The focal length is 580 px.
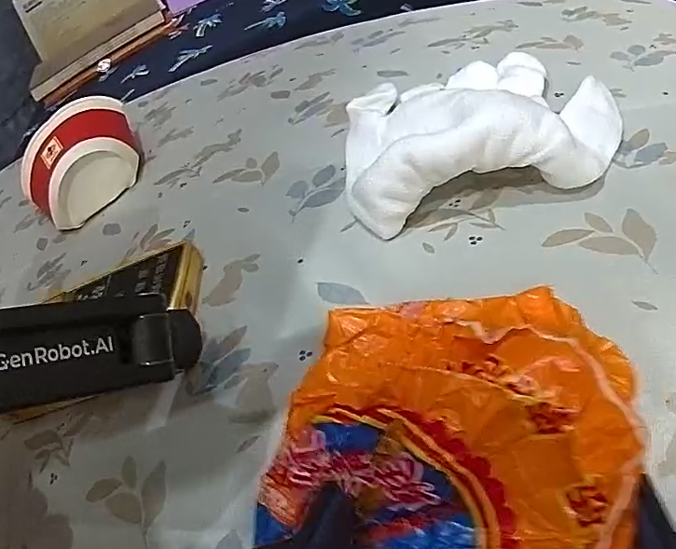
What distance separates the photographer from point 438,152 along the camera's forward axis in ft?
0.579

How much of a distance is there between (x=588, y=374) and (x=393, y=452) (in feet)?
0.138

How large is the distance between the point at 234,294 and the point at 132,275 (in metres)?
0.046

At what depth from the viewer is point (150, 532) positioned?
14.7cm

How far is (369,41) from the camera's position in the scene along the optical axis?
34.1 cm

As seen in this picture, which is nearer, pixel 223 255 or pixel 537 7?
pixel 223 255

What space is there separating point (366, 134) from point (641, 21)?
0.600ft

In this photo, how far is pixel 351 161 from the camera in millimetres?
224

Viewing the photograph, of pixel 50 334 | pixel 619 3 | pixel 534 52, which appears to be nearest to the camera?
pixel 50 334

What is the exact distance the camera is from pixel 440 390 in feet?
0.369

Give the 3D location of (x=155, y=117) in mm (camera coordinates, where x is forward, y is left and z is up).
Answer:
(385, 132, 110)

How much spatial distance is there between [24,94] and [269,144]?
76.6cm

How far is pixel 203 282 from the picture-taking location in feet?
0.712

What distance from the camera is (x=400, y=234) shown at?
0.641 feet

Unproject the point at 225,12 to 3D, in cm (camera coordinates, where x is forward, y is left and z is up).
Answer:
(68.4, 16.0, 33.5)

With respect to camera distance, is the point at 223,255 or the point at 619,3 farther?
the point at 619,3

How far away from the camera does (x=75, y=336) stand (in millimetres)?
115

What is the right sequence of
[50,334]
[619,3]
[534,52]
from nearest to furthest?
[50,334]
[534,52]
[619,3]

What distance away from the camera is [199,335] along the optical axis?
0.189 metres

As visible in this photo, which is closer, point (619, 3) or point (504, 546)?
point (504, 546)

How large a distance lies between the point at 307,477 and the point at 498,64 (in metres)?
0.227

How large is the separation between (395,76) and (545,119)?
0.439ft

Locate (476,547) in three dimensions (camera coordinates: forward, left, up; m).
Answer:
(0.090, -0.023, -0.047)
